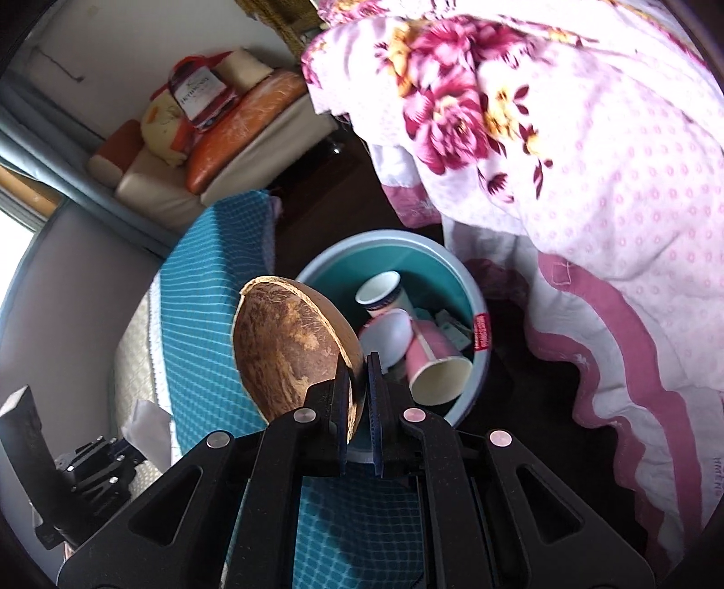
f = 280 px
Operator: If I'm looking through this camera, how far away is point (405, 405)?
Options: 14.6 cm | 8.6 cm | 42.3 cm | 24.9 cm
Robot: 8.6 cm
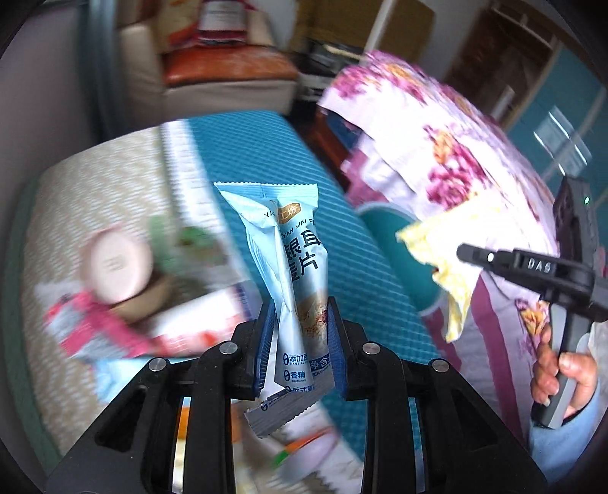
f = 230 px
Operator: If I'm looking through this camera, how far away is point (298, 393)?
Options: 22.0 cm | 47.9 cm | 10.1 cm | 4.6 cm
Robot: 10.1 cm
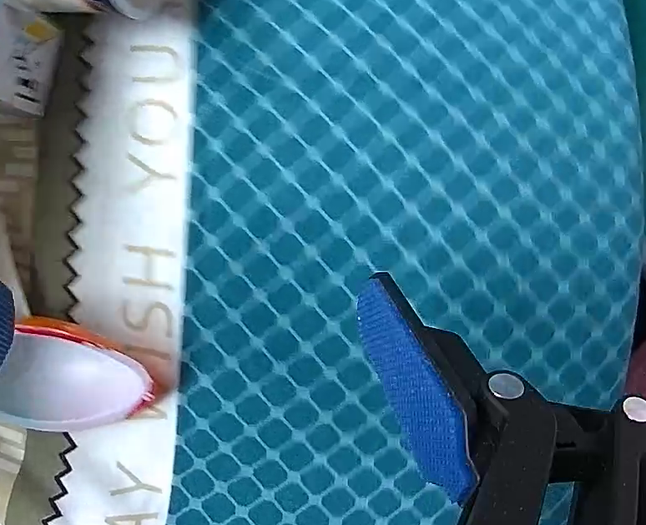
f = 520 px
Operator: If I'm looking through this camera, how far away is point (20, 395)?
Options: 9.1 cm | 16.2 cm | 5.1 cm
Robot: 16.2 cm
